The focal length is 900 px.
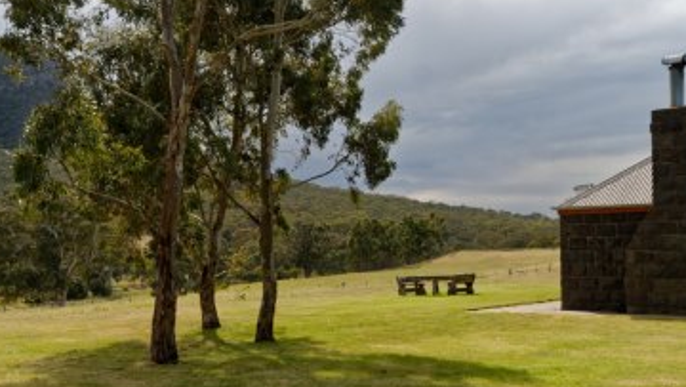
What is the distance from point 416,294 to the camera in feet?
120

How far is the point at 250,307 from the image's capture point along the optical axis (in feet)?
106

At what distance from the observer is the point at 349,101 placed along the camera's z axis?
926 inches

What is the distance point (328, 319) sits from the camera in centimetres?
2608

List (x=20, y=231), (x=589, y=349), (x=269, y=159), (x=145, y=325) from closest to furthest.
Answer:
(x=589, y=349) < (x=269, y=159) < (x=145, y=325) < (x=20, y=231)

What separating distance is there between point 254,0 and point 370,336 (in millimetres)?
8174

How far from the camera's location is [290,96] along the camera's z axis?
22968mm

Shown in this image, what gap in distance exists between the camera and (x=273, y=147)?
21.7 m

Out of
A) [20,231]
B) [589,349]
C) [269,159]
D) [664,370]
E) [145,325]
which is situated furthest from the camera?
[20,231]

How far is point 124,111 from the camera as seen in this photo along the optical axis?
2151 cm

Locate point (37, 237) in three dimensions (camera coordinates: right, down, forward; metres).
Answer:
(-18.55, 2.66, 53.86)

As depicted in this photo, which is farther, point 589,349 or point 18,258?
point 18,258

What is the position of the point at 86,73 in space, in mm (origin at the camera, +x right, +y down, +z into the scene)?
(-5729, -2682, 19796)

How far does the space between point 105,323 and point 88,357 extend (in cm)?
896

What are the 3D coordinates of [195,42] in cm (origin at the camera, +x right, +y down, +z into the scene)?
(-282, -288, 1701)

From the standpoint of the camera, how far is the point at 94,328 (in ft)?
82.4

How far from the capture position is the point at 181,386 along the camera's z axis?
13.9 m

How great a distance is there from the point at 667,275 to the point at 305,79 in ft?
36.3

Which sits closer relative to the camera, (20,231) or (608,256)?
(608,256)

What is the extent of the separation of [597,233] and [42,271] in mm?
37126

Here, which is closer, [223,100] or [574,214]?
[223,100]

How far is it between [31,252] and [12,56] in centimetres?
3749

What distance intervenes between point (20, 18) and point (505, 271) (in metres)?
42.4
